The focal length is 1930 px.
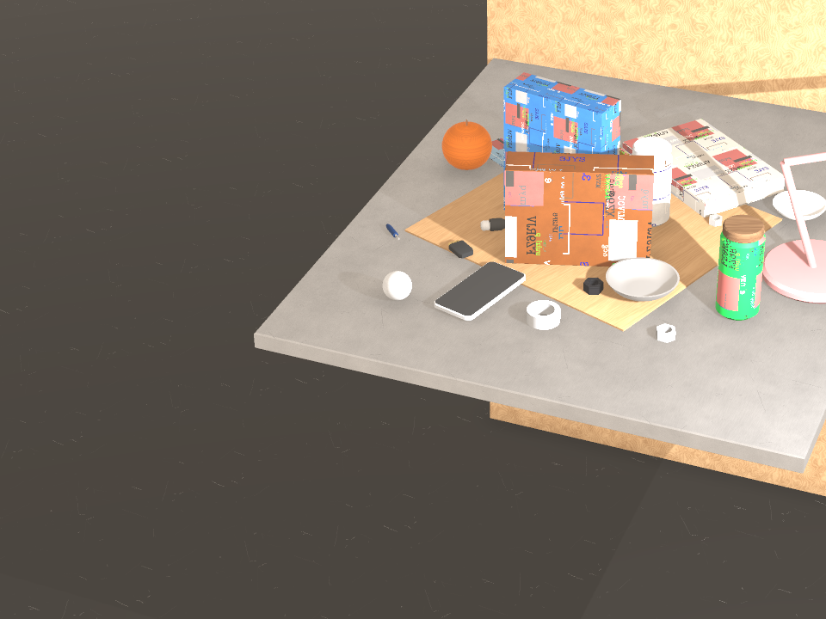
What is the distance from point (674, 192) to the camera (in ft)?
9.980

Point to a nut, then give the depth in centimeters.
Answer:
[593, 285], 280.9 centimeters

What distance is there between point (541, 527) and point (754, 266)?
1077 mm

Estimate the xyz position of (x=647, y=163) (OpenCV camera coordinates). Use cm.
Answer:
(34.1, -21.2, 280.7)

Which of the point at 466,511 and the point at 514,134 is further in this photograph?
the point at 466,511

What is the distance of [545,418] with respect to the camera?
386.9cm

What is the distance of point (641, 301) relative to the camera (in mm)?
2782

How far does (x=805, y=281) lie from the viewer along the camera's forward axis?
2800mm

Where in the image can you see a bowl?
[808, 204]

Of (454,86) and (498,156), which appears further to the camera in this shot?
(454,86)

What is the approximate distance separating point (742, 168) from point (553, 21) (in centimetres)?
51.4

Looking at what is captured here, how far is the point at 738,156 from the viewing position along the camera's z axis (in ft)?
10.131

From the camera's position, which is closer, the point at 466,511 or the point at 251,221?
the point at 466,511

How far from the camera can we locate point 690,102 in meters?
3.309

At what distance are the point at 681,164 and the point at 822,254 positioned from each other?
1.037 feet

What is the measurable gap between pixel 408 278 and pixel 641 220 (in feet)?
1.157

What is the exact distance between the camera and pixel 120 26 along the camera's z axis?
18.145ft

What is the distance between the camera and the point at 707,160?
10.110ft

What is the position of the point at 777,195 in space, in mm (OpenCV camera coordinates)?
(567, -177, 2999)
